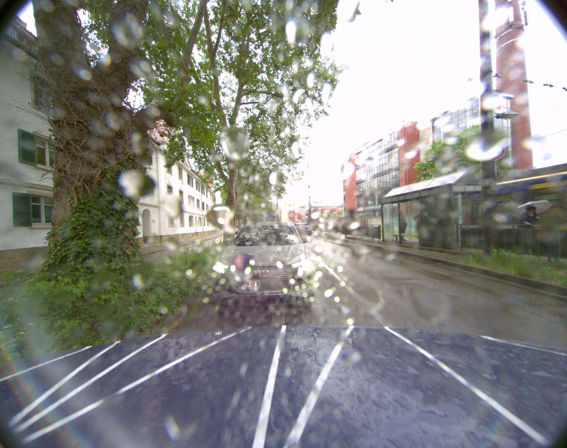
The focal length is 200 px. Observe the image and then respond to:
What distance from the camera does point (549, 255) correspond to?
5.18m

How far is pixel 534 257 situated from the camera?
5.46 m

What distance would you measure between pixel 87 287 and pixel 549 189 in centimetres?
1274

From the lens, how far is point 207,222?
133ft

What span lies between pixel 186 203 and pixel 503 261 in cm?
2919

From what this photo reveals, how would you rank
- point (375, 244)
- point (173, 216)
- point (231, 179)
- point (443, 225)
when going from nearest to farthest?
point (443, 225) → point (231, 179) → point (375, 244) → point (173, 216)

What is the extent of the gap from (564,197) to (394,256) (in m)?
5.47

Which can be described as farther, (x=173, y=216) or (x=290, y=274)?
(x=173, y=216)

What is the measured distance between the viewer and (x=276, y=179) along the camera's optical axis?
1877 centimetres

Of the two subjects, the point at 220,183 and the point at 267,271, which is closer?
the point at 267,271

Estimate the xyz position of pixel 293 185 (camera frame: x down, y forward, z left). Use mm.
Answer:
(-3877, 19087, -801)

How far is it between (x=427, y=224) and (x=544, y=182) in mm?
3676

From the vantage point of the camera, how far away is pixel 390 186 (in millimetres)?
36346

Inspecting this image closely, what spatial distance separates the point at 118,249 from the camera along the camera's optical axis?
3.25 meters

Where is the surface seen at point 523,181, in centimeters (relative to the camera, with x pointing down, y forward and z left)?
(-173, 765, -920)

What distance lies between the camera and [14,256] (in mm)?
8720

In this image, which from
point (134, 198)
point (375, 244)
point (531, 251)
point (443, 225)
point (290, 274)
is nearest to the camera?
point (290, 274)

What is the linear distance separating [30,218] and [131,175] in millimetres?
10993

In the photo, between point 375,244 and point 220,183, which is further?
point 220,183

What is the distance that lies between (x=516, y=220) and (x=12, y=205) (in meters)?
20.1

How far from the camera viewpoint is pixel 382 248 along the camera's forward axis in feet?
35.7

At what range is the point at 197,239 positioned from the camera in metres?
26.4

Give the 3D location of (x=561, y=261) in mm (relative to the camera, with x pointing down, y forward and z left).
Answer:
(879, 4989, -6929)
